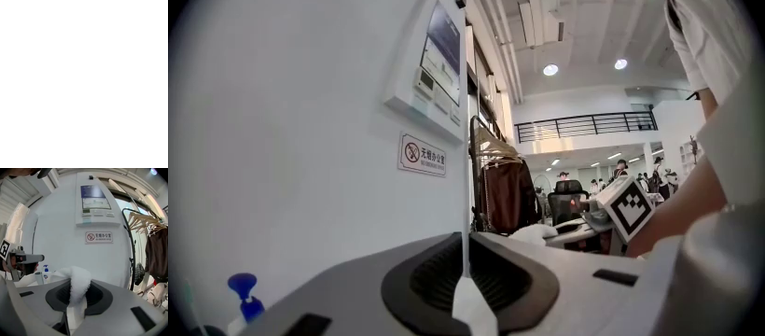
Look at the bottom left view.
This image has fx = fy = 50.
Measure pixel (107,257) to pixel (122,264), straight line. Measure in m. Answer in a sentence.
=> The Euclidean distance from pixel (107,257) to pixel (122,264) measures 0.16 m.
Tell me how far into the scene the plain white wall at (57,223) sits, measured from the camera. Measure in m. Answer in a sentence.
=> Measured from the camera, the plain white wall at (57,223) is 0.47 m away.
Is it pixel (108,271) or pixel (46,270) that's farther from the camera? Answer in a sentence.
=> Of the pair pixel (108,271) and pixel (46,270), the one farther out is pixel (108,271).
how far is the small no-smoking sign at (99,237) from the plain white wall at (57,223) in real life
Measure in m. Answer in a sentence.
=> The real-world distance between the plain white wall at (57,223) and the small no-smoking sign at (99,237) is approximately 0.46 m.
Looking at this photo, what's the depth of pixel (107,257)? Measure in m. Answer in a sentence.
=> The distance from the camera to pixel (107,257) is 0.41 m.
